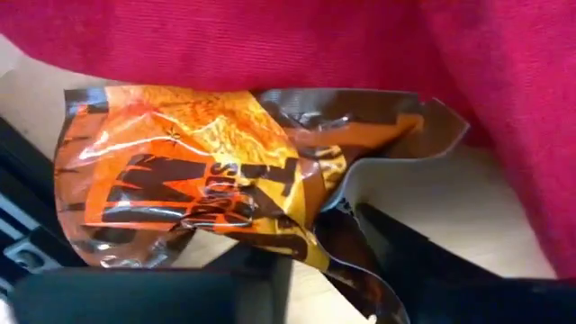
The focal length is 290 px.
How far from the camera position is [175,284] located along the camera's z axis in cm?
3.5

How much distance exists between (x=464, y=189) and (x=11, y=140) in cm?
16.3

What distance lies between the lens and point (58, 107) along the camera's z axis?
10.1 centimetres

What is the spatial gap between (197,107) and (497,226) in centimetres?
11.1

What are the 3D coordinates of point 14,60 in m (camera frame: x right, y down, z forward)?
(-0.089, -0.034, 0.093)

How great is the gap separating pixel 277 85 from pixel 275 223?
0.040 metres

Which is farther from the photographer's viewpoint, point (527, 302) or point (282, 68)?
point (282, 68)

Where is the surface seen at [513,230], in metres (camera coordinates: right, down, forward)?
(0.080, 0.024, 0.104)

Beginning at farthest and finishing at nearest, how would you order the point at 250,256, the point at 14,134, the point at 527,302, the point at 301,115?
the point at 14,134 → the point at 301,115 → the point at 250,256 → the point at 527,302

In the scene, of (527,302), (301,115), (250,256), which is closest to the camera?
(527,302)

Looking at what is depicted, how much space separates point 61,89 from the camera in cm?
9.7

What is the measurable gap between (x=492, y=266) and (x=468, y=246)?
1.5cm

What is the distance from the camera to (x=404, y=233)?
7.7cm

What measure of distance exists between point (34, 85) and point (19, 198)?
0.133ft

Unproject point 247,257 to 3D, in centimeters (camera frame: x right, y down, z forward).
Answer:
(-1.0, 2.1, 6.5)

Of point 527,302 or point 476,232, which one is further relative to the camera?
point 476,232

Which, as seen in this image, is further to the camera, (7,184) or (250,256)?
(7,184)

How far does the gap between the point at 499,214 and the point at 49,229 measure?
164 millimetres

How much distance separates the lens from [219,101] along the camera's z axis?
8.8 cm

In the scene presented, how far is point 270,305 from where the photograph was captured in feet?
0.207

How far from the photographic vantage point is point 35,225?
10.5 cm

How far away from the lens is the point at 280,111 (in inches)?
3.42

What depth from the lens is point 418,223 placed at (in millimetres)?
110
